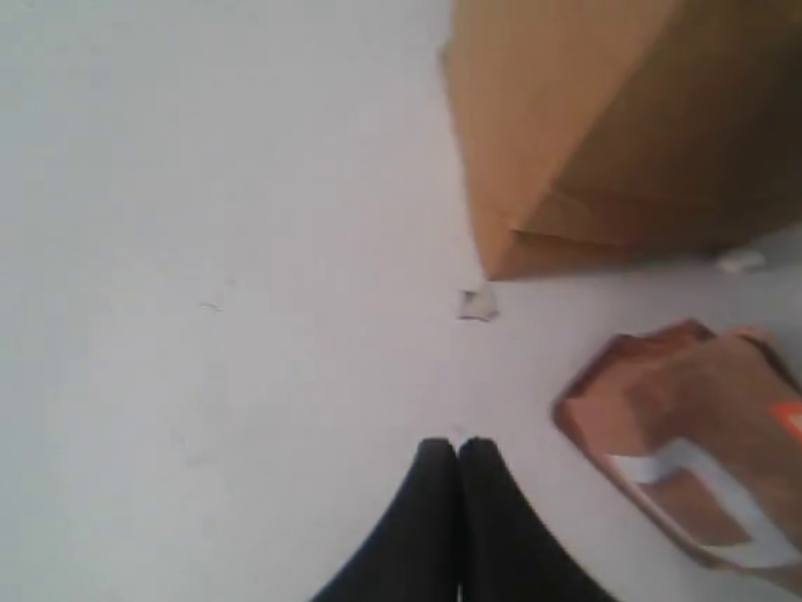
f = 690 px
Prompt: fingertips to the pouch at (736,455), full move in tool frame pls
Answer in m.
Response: The gripper should go 0.096 meters right, 0.058 meters down and 0.102 meters forward.

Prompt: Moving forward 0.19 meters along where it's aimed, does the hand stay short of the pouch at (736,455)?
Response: no

